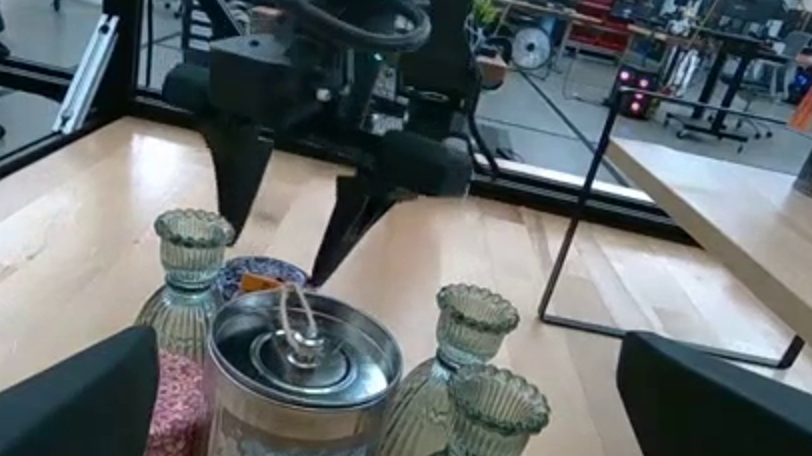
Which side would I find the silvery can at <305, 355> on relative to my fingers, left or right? Left.
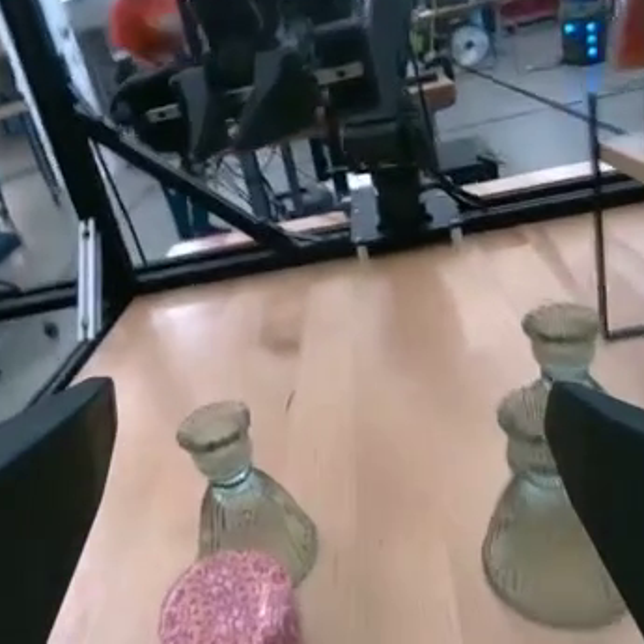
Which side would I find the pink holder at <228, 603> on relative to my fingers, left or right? Left.
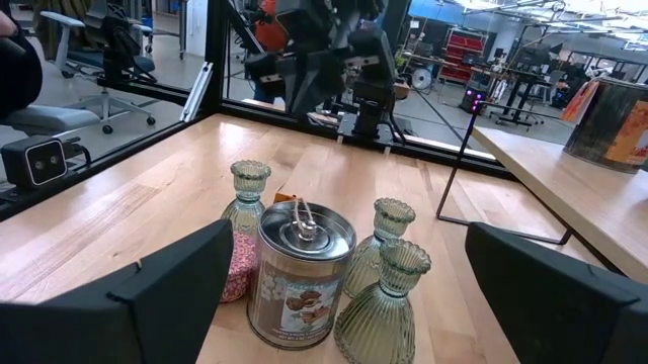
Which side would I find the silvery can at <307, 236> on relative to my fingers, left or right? Left.
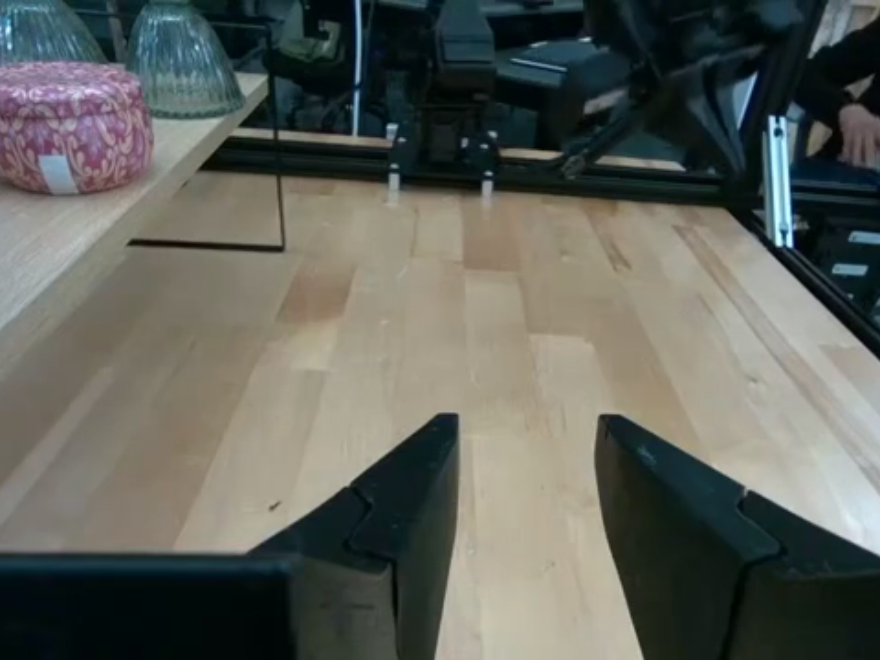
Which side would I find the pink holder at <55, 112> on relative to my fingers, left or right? Left.
